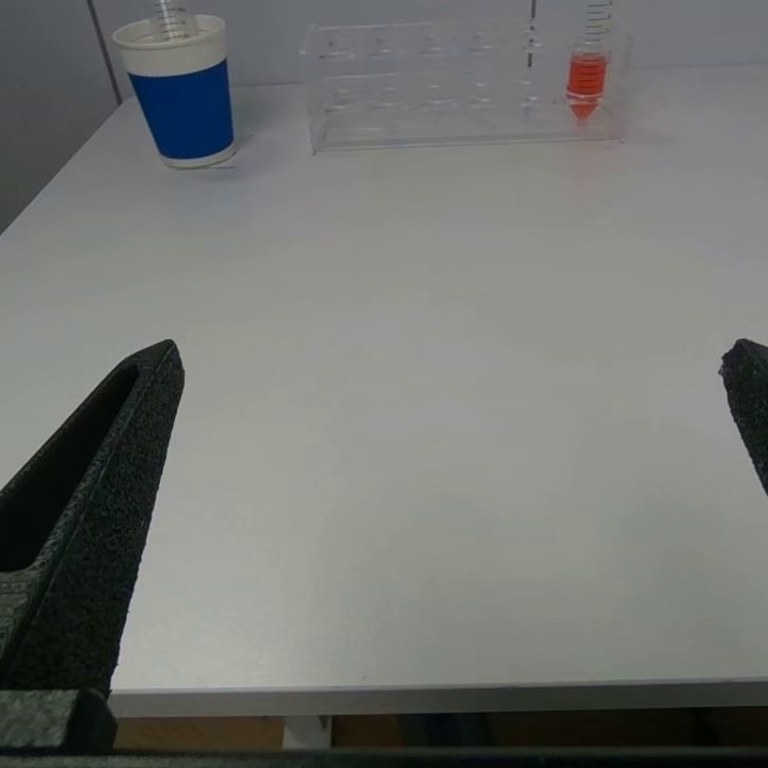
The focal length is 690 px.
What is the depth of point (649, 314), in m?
0.357
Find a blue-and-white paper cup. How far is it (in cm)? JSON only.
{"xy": [177, 67], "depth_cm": 47.8}
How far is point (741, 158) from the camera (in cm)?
49.0
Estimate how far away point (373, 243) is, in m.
0.427
